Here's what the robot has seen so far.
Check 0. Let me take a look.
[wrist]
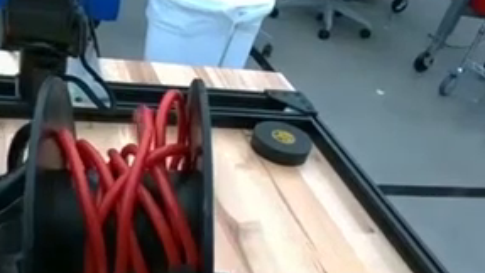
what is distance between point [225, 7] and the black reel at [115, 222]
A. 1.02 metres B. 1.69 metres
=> B.
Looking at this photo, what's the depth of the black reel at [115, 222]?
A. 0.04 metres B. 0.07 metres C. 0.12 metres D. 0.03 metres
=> C.
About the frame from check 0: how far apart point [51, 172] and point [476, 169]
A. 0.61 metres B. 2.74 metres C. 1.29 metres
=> B.
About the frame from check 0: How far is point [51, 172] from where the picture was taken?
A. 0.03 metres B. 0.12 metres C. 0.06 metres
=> B.
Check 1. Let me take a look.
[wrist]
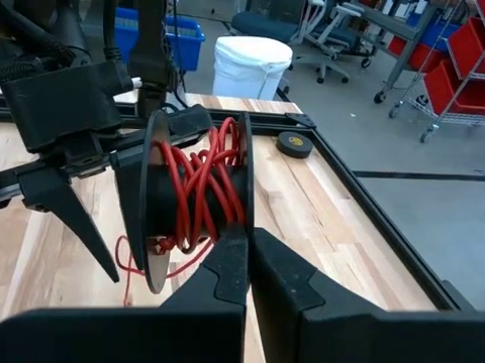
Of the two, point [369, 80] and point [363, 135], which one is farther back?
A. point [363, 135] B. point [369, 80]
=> B.
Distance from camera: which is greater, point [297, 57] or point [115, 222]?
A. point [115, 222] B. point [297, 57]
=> B.
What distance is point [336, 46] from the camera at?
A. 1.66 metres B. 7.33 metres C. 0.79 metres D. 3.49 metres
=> D.
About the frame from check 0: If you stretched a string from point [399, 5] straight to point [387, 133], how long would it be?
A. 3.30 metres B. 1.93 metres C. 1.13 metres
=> B.
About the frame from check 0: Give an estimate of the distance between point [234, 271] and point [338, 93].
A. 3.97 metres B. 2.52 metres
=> B.
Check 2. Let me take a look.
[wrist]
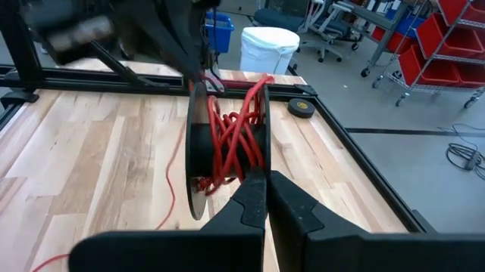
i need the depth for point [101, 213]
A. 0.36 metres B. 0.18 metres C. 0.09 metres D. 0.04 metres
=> A.
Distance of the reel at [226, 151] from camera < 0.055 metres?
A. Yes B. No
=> B.
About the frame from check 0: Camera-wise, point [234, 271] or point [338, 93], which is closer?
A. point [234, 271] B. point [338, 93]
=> A.
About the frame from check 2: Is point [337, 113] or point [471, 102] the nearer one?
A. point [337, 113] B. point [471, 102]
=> A.
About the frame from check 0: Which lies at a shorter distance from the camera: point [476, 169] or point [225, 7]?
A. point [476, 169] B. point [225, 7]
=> B.
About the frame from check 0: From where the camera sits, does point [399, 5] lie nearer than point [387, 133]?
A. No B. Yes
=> A.
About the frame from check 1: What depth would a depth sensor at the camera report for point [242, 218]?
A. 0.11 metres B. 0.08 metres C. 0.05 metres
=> A.
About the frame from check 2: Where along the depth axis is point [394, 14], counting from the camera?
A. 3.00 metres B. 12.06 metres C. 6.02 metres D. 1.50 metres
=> A.
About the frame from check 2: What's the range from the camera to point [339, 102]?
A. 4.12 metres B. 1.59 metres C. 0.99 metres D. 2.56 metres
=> D.
